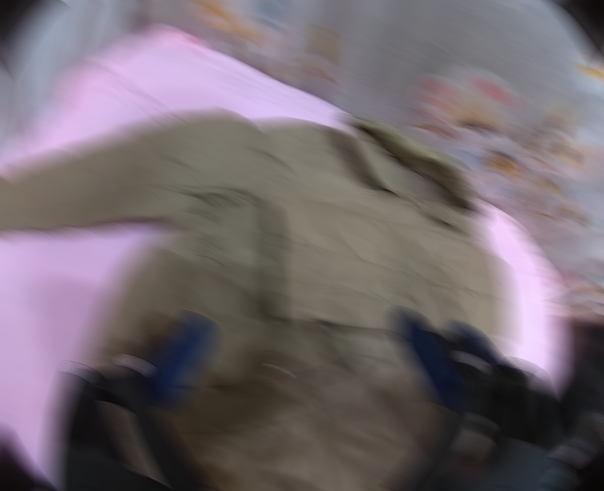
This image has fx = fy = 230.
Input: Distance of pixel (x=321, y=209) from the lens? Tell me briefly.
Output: Depth: 24.3 cm.
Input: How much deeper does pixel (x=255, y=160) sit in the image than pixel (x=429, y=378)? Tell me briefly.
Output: by 17.2 cm
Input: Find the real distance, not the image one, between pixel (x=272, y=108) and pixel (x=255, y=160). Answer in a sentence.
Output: They're about 16.9 cm apart.
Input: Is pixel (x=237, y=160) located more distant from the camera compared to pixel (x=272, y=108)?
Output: no
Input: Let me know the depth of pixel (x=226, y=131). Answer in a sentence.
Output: It's 24.2 cm away.
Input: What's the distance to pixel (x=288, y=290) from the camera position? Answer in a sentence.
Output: It's about 17.7 cm away.
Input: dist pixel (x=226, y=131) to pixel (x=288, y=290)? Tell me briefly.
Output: ~19.8 cm
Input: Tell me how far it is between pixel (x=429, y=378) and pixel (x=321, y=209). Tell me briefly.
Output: About 19.7 cm, straight-line.
